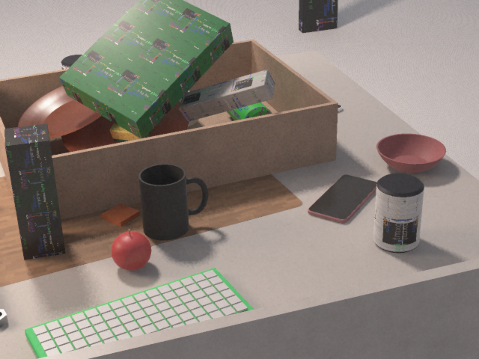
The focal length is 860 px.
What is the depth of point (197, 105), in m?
1.634
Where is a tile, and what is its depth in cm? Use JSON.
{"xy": [120, 215], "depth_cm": 148.7}
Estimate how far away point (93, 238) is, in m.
1.440
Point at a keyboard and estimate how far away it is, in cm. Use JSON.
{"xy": [140, 314], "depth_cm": 122.6}
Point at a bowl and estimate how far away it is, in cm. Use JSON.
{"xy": [411, 152], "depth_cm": 167.6}
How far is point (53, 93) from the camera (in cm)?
177.2
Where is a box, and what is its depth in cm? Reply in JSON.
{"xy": [227, 96], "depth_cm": 160.6}
